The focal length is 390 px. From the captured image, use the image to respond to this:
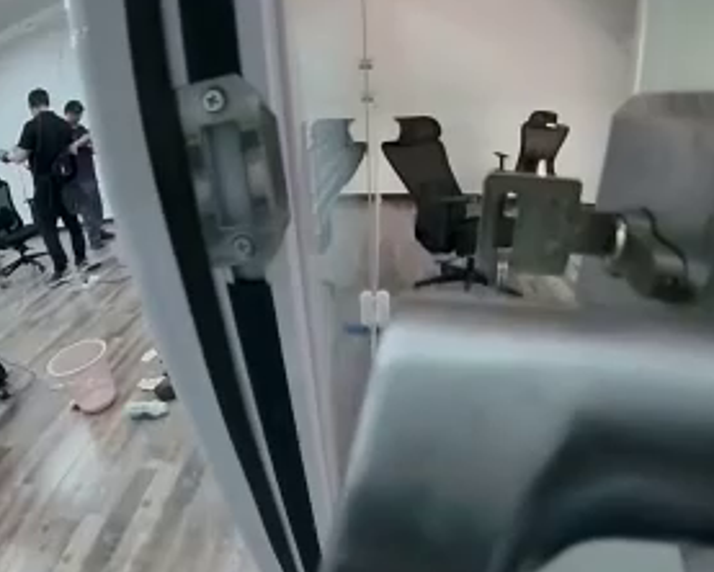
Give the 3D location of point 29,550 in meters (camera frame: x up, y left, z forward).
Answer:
(-0.778, 1.069, 0.832)

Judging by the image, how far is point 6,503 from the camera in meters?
0.988

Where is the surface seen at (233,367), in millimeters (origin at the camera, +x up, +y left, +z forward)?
(-37, 59, 178)

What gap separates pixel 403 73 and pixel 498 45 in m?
0.948

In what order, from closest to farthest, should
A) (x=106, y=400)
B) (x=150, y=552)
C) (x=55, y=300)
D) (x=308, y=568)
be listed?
(x=308, y=568) < (x=150, y=552) < (x=106, y=400) < (x=55, y=300)

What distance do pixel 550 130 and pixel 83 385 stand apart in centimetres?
388.0

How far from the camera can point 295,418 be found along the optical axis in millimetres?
200

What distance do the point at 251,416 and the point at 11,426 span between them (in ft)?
6.614

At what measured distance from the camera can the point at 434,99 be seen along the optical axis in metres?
3.785

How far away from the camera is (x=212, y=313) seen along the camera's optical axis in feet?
0.538

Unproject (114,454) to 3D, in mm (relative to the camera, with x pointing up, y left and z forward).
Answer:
(-592, 918, 1221)

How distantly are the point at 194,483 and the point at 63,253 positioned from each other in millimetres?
3162

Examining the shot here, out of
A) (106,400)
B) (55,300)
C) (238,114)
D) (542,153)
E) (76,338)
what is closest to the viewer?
(238,114)

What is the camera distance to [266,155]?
14.2cm

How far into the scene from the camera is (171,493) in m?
1.062

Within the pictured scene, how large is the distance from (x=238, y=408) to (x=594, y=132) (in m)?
4.608

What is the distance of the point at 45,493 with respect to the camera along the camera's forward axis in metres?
1.043

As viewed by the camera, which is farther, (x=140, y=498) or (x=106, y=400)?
(x=106, y=400)

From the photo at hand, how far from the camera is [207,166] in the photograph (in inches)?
5.56

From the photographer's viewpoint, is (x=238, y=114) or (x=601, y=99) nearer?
(x=238, y=114)

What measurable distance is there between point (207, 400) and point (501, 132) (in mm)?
4263

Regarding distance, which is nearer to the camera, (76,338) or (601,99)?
(76,338)

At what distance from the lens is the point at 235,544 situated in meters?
0.895
